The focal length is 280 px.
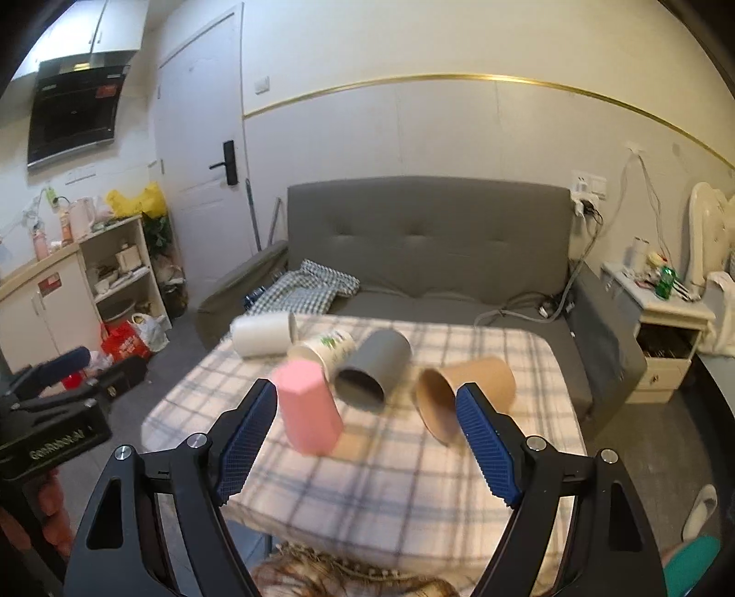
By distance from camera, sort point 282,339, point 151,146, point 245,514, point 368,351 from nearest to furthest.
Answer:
point 245,514
point 368,351
point 282,339
point 151,146

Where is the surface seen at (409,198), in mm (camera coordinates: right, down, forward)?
(151, -405, 982)

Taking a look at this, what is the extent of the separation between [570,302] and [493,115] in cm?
74.9

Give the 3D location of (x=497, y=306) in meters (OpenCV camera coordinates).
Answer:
(0.470, -0.007, 0.957)

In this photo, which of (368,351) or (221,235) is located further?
(221,235)

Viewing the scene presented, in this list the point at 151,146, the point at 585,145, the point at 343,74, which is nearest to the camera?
the point at 585,145

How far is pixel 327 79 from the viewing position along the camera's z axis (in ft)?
3.089

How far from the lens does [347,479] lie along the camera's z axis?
255 mm

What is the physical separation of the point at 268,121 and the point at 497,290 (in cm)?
129.3

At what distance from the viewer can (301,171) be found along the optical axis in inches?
46.57

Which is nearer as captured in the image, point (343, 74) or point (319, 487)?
point (319, 487)

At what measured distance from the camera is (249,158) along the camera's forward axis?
4.046ft

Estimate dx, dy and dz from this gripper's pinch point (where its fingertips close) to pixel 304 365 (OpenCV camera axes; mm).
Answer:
(-66, 22, 150)

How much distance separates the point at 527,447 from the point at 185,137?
208.0 cm

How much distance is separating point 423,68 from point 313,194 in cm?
71.9

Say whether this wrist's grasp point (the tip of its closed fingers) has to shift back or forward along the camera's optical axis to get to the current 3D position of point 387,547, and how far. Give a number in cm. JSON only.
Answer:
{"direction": "forward", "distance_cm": 5.5}

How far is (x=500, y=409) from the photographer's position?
275 millimetres

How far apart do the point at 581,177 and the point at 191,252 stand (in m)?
2.292

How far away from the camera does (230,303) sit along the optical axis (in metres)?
0.983

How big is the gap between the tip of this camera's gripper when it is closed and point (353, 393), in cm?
25.0

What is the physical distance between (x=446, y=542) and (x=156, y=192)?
218.5cm

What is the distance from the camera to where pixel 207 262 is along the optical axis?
1.677 meters

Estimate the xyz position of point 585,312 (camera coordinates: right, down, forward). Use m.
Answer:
(0.678, 0.016, 0.695)

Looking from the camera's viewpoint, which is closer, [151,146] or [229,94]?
[229,94]

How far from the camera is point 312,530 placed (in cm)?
20.1

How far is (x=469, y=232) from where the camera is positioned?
94.0 centimetres

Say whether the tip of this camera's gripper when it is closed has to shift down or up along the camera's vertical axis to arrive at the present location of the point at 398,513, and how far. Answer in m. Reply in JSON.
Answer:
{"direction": "down", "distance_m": 0.158}
